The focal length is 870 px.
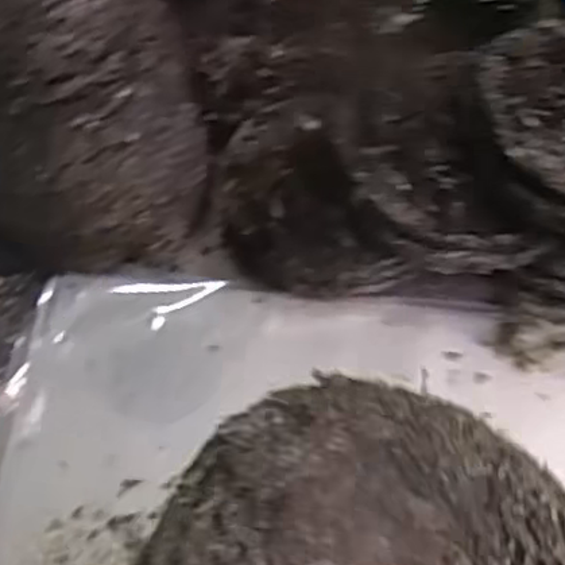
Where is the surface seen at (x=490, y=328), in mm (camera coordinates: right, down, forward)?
(171, 37, 720)

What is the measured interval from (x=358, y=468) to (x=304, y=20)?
67.7cm

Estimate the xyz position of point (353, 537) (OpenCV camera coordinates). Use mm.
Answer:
(24, 86, 296)

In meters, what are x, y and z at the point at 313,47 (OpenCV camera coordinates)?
(0.031, -0.238, 0.875)

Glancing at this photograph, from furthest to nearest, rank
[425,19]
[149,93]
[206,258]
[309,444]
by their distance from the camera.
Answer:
[425,19] > [206,258] > [149,93] > [309,444]

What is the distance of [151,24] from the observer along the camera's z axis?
0.577 meters

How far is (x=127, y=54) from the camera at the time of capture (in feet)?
1.858

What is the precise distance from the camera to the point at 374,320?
718 millimetres

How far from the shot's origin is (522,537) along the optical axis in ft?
1.083

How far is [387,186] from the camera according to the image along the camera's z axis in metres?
0.671

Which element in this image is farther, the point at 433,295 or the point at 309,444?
the point at 433,295

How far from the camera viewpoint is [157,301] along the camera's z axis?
72.3 cm

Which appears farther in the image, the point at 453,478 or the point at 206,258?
the point at 206,258

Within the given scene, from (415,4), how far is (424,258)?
1.136 ft

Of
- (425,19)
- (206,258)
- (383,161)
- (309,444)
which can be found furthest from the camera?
(425,19)

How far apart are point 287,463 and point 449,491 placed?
0.229 ft

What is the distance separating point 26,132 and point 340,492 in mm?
380

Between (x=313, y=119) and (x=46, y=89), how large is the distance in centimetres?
29.9

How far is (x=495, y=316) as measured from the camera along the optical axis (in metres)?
0.725

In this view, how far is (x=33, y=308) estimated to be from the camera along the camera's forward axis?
732 mm

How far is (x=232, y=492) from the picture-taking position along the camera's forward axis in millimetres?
275

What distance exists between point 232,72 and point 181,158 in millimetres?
165
